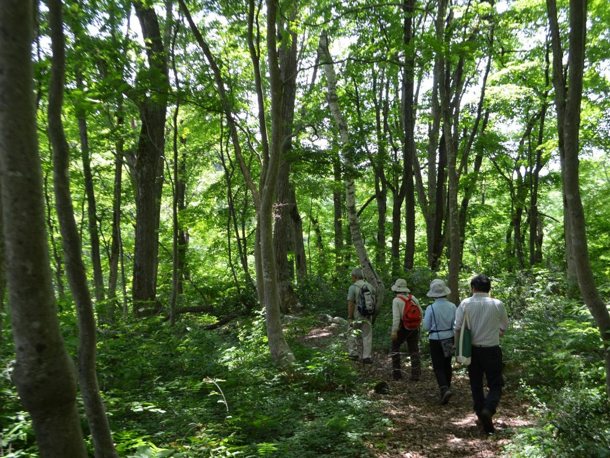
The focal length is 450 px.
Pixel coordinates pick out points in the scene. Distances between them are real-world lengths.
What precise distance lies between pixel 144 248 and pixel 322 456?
8842 mm

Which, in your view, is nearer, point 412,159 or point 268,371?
point 268,371

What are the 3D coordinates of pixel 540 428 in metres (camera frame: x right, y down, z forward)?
(2.37, 2.01, 4.47)

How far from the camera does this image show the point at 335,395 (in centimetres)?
655

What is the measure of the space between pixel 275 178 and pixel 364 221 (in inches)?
807

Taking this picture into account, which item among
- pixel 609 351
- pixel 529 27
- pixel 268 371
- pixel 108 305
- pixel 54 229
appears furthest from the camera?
pixel 54 229

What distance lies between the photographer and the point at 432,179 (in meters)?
17.1

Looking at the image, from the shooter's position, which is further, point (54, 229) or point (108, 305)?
point (54, 229)

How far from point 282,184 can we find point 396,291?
20.1 ft

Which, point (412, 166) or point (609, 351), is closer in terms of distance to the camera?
point (609, 351)

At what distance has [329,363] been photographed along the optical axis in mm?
6906

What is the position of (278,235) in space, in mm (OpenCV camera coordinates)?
(-753, 175, 12730)

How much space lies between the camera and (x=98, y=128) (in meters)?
12.6

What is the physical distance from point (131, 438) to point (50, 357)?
7.96 ft

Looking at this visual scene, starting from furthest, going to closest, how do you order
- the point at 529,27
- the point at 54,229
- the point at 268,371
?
the point at 54,229 > the point at 529,27 > the point at 268,371

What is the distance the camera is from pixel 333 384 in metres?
6.88

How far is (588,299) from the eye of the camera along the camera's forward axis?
3889 mm

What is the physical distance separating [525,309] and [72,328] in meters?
9.69

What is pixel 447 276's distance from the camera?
14436 mm

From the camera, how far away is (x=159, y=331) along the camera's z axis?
28.3ft

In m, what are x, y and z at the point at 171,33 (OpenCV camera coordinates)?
(-3.07, -4.50, 10.46)

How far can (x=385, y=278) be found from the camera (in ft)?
49.0

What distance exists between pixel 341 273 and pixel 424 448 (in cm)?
1152
